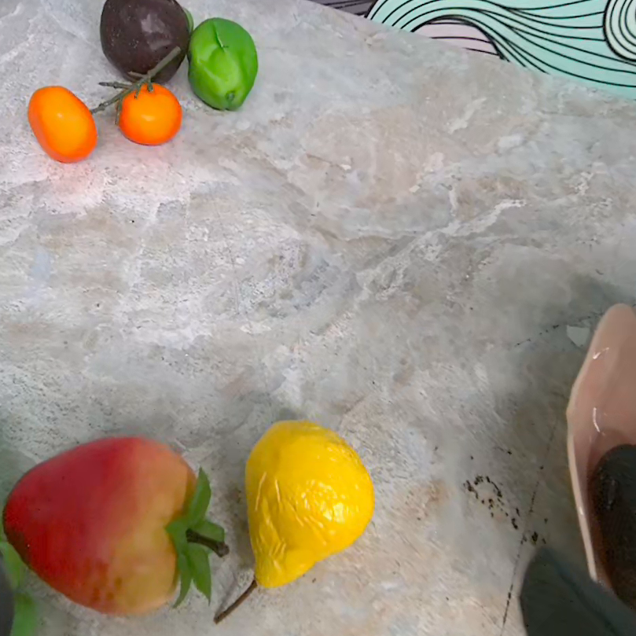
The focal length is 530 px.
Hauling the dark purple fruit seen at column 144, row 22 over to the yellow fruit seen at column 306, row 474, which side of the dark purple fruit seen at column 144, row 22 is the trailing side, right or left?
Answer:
Left
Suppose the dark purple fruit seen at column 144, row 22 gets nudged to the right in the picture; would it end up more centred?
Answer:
Yes
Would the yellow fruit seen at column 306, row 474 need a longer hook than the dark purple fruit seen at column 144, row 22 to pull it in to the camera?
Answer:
No
